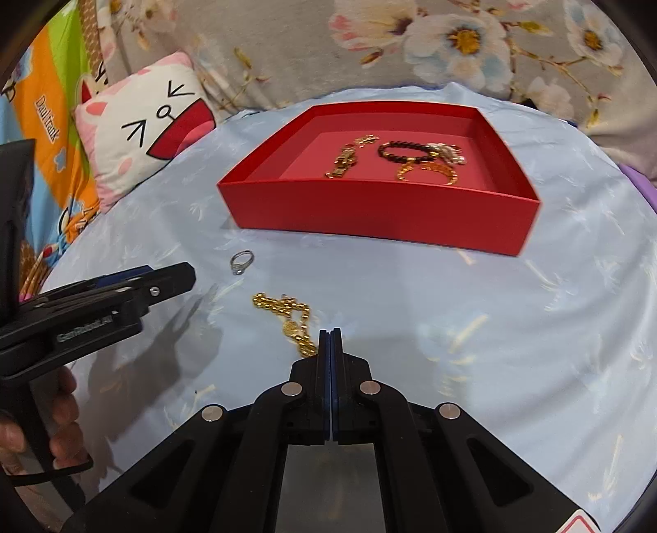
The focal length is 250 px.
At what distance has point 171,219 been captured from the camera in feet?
0.882

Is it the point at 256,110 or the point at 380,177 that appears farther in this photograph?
the point at 256,110

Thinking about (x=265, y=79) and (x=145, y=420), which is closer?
(x=145, y=420)

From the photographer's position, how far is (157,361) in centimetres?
14.3

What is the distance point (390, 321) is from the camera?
139 mm

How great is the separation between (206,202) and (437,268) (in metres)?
0.265

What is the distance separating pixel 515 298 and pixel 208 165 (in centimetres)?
44.7

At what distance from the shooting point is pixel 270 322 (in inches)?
5.98

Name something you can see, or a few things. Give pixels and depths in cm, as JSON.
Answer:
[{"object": "round charm", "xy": [291, 330], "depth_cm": 14.6}]

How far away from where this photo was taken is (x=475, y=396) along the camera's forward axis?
0.102 meters

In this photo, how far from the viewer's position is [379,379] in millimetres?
119

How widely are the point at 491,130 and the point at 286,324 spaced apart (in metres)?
0.275

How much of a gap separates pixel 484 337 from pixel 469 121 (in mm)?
305

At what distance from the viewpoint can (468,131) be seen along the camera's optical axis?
0.276 metres

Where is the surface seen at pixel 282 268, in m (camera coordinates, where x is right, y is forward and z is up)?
(-0.034, 0.180, 0.005)

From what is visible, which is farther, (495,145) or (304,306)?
(495,145)

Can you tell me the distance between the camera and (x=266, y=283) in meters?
0.173

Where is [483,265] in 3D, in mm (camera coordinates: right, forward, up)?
(106, 152, 7)
